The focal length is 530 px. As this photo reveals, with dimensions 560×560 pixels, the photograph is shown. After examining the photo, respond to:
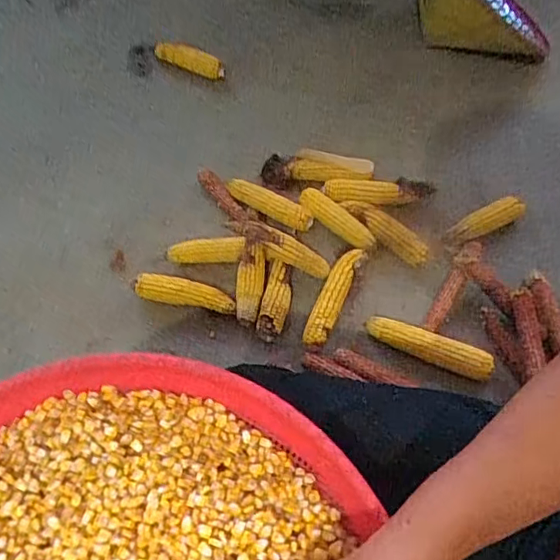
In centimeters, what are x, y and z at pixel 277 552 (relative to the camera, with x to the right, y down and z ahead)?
(-0.2, 21.0, 40.6)

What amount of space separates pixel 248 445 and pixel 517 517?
0.707ft

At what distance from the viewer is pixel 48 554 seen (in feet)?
1.386

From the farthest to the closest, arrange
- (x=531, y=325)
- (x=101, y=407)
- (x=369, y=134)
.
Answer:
(x=369, y=134)
(x=531, y=325)
(x=101, y=407)

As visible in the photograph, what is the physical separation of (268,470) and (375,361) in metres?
0.483

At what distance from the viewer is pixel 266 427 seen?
451 millimetres

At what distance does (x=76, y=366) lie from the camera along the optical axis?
45.1 centimetres

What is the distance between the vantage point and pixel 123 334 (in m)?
0.975

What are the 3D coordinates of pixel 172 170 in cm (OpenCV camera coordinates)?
(-22.4, -22.9, 109.7)

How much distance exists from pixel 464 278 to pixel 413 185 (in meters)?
0.224

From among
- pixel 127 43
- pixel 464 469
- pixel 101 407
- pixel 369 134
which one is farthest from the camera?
pixel 127 43

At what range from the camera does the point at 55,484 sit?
0.441 meters

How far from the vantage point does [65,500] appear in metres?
0.438

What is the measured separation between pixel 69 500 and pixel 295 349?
0.494 m

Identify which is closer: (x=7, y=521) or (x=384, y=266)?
(x=7, y=521)

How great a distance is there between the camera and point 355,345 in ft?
2.977

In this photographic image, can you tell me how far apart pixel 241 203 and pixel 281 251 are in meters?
0.170

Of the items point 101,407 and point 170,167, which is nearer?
point 101,407

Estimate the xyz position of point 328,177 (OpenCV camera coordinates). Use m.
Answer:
(0.096, -0.205, 1.051)

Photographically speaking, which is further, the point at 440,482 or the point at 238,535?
the point at 238,535

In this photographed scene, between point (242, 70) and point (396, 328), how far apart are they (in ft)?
2.038

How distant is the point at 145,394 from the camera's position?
47.5cm

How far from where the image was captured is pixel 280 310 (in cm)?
92.1
